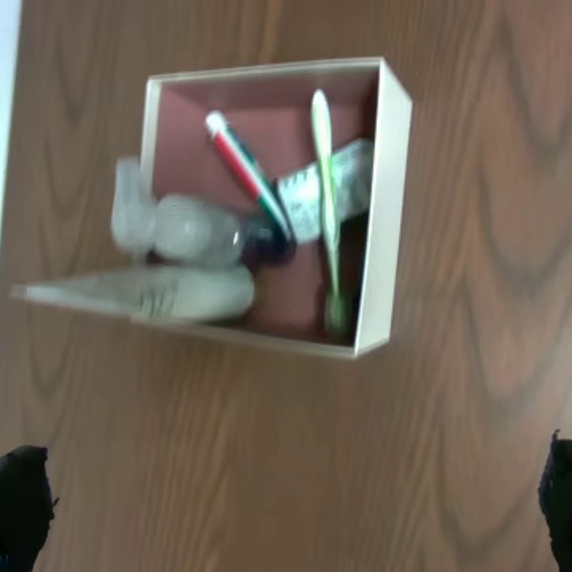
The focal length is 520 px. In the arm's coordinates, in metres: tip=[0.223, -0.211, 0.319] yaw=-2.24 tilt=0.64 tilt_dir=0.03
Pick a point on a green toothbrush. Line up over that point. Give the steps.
Green toothbrush: pixel (336, 312)
Going straight down, the gripper lands at: (469, 339)
Offset right in the picture ≈ -0.100 m
Offset up in the picture ≈ 0.019 m
Picture right, in the arm's axes = (cos(yaw), sin(yaw)) = (cos(-2.24), sin(-2.24)) = (-0.620, -0.784)
Picture up, in the arm's axes = (-sin(yaw), cos(yaw)) = (0.784, -0.620)
Move = offset right × picture right + offset up × picture up = -0.100 × (-0.620, -0.784) + 0.019 × (0.784, -0.620) = (0.077, 0.067) m
New position = tip + move = (0.223, -0.211) + (0.077, 0.067) = (0.300, -0.144) m
Distance to move = √(0.077² + 0.067²) = 0.102 m
Lined up to begin with (within 0.02 m)? 0.102 ≥ 0.02, so no
